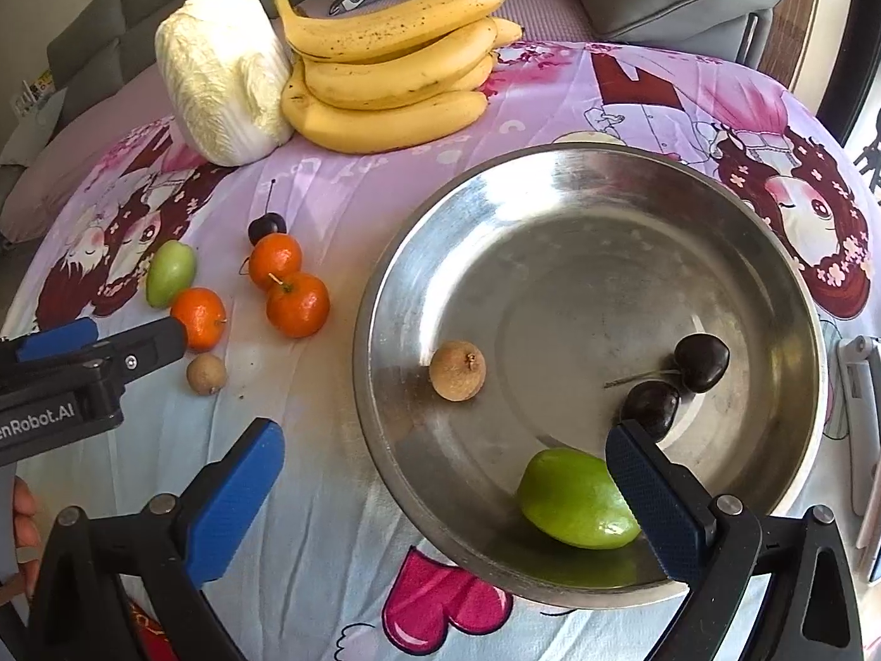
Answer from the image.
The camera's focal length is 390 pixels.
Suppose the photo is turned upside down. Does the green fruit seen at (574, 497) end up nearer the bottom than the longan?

no

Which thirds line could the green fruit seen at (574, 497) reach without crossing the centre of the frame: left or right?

right

